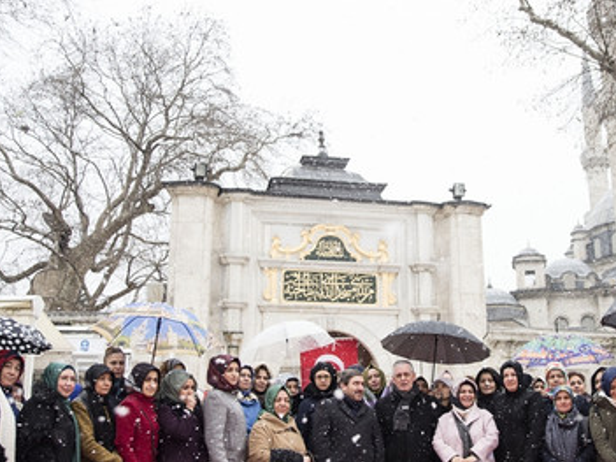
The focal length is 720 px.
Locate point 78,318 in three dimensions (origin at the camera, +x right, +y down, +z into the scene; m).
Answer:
(-4.87, 1.88, 15.97)

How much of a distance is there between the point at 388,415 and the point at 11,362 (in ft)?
10.1

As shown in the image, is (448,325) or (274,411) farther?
(448,325)

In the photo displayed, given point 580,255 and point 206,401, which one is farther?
point 580,255

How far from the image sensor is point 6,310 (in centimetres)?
1062

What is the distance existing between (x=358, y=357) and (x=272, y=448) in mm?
9530

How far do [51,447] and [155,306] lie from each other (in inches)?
132

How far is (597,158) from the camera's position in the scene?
47663mm

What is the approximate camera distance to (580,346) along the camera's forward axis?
902 centimetres

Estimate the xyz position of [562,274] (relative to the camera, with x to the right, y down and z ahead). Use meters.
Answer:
(15.92, 2.74, 43.66)

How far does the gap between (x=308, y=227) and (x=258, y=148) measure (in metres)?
6.61

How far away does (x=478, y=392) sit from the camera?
6454mm

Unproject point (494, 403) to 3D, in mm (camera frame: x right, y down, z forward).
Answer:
(1665, 1542, 6288)

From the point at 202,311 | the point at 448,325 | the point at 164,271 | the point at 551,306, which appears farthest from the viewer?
the point at 551,306

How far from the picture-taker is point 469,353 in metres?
7.51

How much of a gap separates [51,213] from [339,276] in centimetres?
982

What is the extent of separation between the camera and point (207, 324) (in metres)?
14.5

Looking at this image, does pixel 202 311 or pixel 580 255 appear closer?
pixel 202 311

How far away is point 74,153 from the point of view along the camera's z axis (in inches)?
831

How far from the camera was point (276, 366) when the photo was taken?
534 inches

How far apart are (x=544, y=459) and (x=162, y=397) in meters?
3.18

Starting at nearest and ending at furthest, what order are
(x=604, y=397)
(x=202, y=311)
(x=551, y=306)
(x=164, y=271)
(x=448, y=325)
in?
(x=604, y=397) < (x=448, y=325) < (x=202, y=311) < (x=164, y=271) < (x=551, y=306)

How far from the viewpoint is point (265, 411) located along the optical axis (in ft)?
20.4
